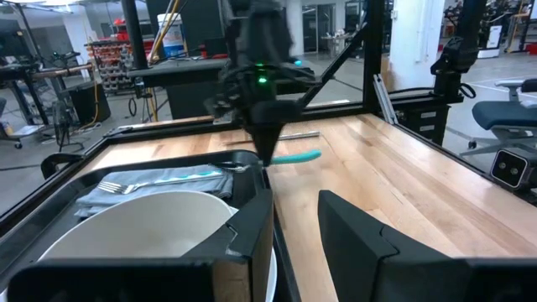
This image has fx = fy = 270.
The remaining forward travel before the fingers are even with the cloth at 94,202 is 0.279 meters.
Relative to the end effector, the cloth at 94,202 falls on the left.
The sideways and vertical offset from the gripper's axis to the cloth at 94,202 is 0.292 meters left and 0.163 meters down.
